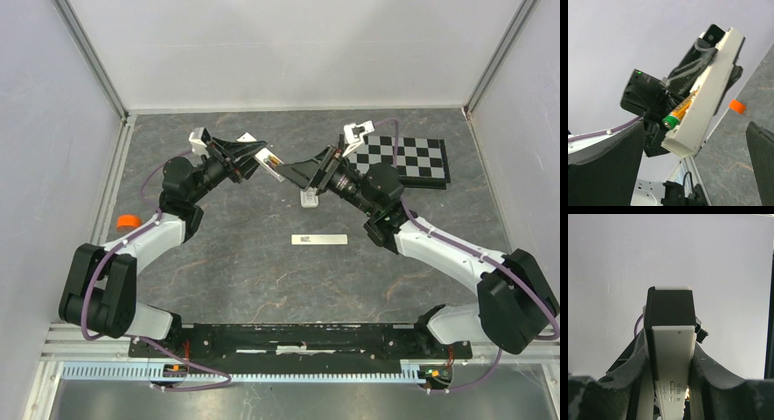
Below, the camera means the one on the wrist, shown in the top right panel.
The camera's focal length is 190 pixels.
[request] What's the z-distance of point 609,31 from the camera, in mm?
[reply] 663 mm.
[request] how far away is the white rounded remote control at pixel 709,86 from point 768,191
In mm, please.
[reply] 91 mm.
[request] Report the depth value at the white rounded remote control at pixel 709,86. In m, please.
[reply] 0.157 m.
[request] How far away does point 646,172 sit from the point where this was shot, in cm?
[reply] 83.3 cm.
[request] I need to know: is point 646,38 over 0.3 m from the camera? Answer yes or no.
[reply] Yes.
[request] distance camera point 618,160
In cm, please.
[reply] 10.4 cm.
